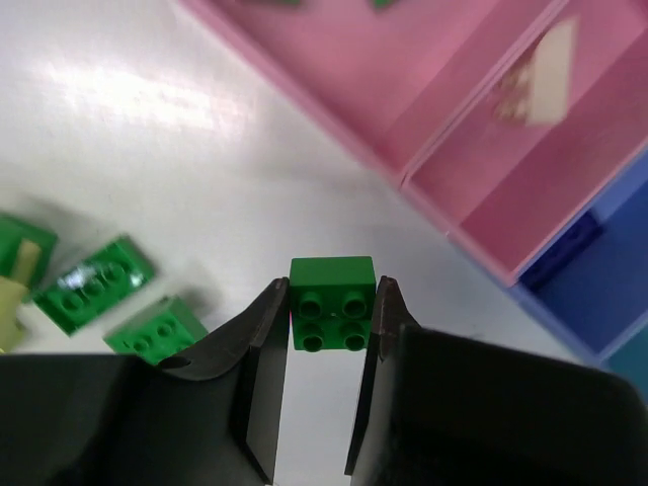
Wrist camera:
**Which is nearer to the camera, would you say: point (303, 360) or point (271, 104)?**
point (271, 104)

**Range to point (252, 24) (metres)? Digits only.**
0.20

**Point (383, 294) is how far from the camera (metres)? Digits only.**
0.12

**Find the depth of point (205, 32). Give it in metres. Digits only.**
0.21

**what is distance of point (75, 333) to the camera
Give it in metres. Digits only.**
0.25

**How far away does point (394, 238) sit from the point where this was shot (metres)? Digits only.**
0.25

